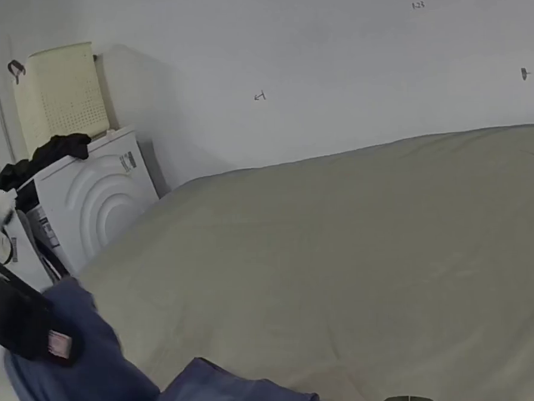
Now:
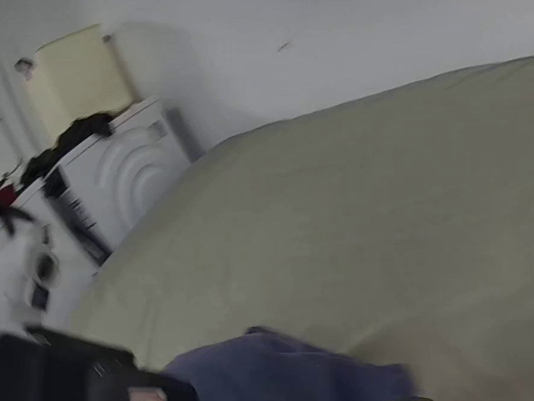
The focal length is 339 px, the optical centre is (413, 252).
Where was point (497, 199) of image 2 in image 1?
[430, 264]
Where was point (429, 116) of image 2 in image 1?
[382, 182]
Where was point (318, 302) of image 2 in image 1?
[265, 344]
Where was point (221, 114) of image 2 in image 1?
[191, 154]
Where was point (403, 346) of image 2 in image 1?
[334, 385]
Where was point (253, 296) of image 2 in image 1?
[207, 334]
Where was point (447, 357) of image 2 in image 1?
[371, 396]
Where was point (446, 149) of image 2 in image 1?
[393, 214]
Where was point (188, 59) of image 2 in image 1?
[167, 95]
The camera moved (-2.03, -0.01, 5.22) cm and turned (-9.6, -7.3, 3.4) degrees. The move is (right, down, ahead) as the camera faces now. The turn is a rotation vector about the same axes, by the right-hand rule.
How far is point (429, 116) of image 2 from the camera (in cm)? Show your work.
Same point in image 1: (382, 182)
Lens distortion: too large to triangulate
Estimated depth: about 66.4 cm
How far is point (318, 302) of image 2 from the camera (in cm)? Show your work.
Same point in image 1: (265, 344)
Lens distortion: too large to triangulate
Estimated depth: about 33.9 cm
